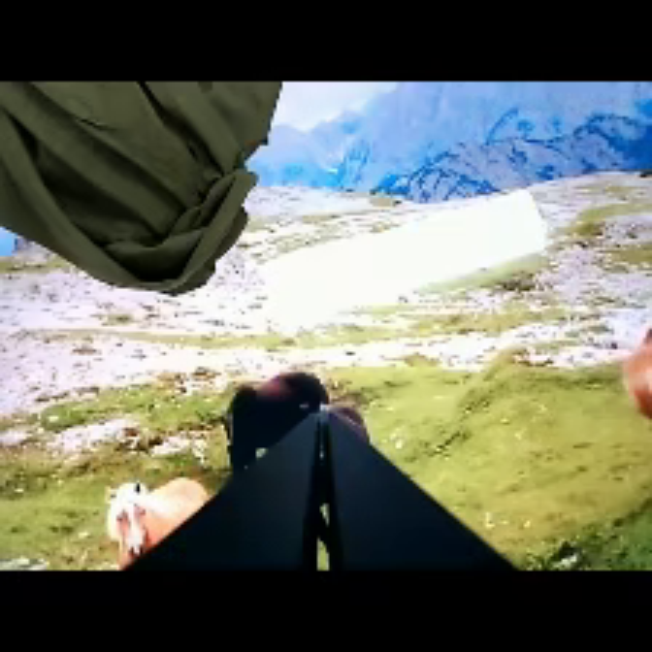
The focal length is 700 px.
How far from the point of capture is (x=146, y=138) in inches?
20.91

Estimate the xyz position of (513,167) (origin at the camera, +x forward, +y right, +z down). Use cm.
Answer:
(61.1, 18.3, -14.9)

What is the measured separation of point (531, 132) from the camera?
602mm

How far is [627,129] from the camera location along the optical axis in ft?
1.942

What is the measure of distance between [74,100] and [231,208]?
0.137 meters

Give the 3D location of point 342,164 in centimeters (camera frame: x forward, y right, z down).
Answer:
(61.6, 3.3, -15.2)

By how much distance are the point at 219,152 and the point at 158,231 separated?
78 millimetres

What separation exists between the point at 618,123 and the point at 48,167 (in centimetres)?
46.8

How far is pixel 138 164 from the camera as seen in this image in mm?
536

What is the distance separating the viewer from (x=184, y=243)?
53.8cm

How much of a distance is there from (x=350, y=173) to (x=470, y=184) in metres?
0.105

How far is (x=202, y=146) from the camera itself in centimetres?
54.2

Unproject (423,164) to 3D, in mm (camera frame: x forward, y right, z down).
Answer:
(614, 105, -152)

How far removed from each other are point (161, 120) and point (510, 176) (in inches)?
11.91

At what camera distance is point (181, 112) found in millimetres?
524

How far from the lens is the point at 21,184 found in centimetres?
53.1

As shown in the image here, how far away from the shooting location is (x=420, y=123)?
0.601m

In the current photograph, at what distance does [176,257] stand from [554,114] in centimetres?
34.2
